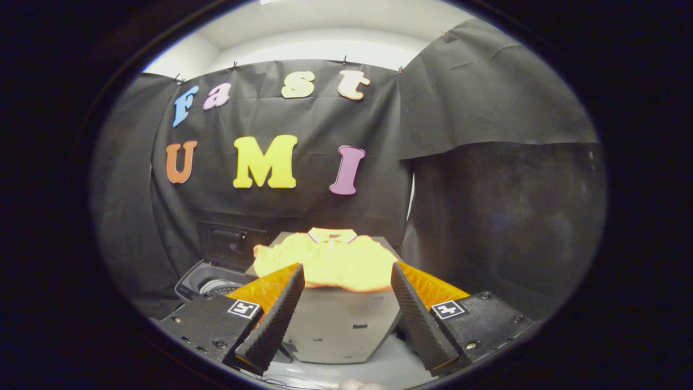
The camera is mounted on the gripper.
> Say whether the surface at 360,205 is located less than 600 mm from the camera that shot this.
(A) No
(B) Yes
A
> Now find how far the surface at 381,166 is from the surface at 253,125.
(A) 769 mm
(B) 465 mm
A
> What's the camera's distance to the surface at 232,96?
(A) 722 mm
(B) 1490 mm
A
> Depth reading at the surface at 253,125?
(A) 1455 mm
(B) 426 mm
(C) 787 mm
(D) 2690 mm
C
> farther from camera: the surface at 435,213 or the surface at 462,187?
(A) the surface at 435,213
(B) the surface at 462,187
A
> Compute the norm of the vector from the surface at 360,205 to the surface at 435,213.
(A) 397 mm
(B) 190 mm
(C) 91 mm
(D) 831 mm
A
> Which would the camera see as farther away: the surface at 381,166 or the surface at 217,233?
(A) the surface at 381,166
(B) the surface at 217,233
A
